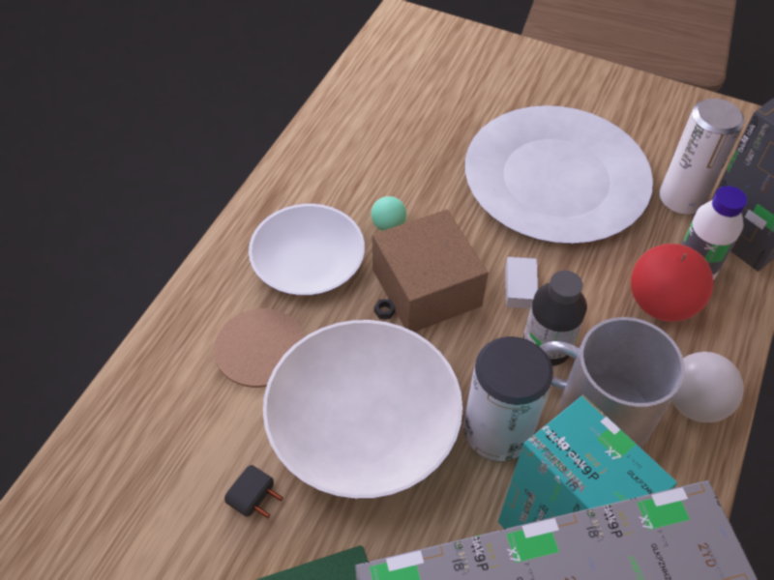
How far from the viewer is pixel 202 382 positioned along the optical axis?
32.88 inches

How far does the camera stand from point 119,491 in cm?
76.9

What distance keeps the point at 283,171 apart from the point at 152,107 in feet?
4.949

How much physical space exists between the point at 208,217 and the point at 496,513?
5.007 feet

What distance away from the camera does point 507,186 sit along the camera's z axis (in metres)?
0.986

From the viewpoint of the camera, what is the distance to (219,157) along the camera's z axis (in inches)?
88.74

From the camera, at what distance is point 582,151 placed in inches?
40.15

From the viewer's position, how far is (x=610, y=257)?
0.931m

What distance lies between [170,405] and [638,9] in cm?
152.6

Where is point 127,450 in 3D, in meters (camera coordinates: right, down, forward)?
(-0.244, 0.151, 0.792)

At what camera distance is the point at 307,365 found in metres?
0.813

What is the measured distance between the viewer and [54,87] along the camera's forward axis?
2.406 metres

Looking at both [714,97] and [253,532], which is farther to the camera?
[714,97]

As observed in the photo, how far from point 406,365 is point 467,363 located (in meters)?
0.069

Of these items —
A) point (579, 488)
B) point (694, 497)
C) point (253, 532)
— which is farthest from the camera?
point (253, 532)

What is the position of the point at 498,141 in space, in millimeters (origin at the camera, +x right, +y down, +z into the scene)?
(135, -180, 1018)

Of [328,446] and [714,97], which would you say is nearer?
[328,446]
